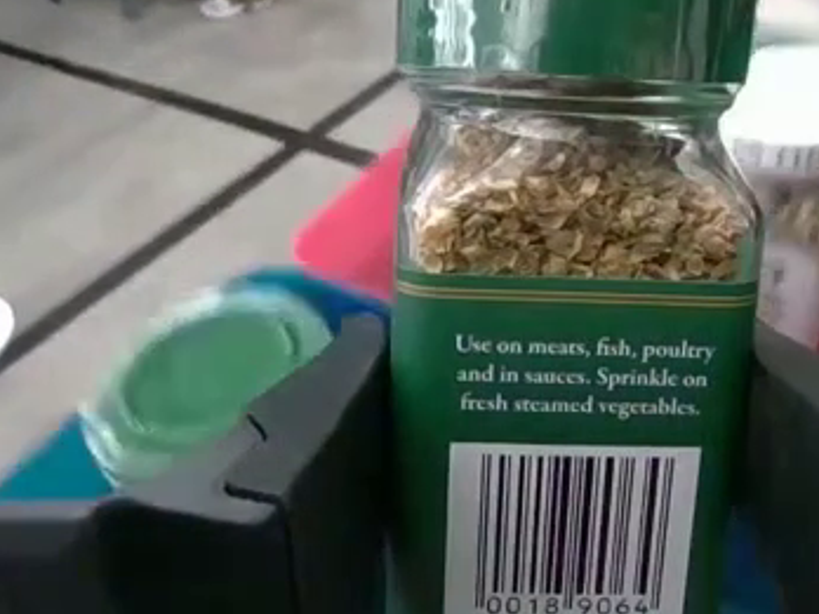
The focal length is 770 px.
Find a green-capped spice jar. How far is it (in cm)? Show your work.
Location: (575, 271)
Edge pixels: (395, 293), (753, 301)
Size in pixels = sqrt((753 - 395)**2 + (301 - 293)**2) = 358 px
Actual size ~ 3.9 cm
Depth = focal length * actual size / size in pixels = 770 * 3.9 / 358 = 8.4 cm
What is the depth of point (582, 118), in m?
0.08
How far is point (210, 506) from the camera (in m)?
0.06
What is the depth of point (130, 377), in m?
0.13
